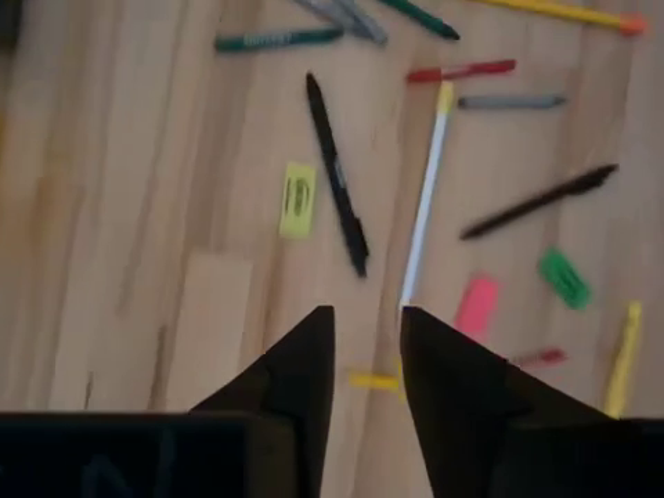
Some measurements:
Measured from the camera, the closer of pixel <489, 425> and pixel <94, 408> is pixel <489, 425>.
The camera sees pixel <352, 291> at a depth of 0.314m.
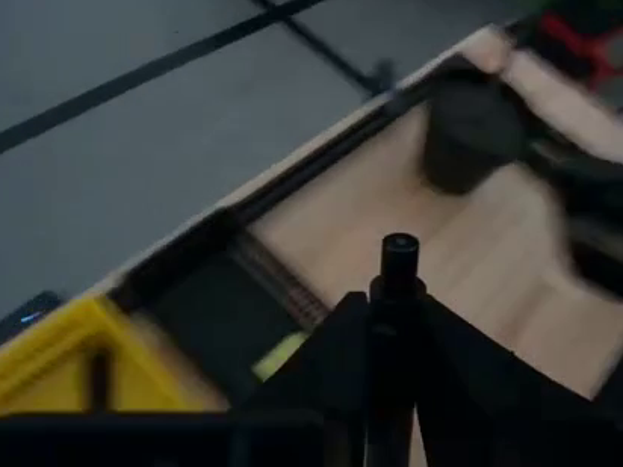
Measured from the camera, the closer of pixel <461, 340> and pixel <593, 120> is pixel <461, 340>.
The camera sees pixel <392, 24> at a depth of 2.033m.
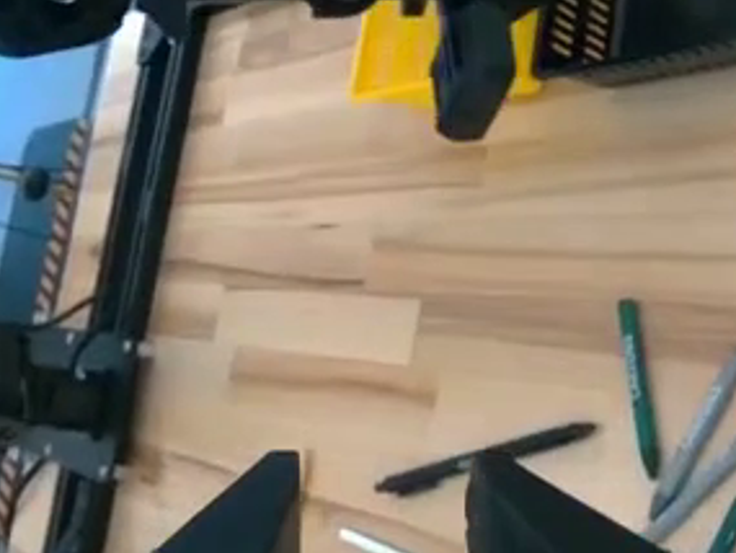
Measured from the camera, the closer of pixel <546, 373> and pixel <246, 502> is pixel <246, 502>.
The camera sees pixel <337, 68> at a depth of 0.635m.
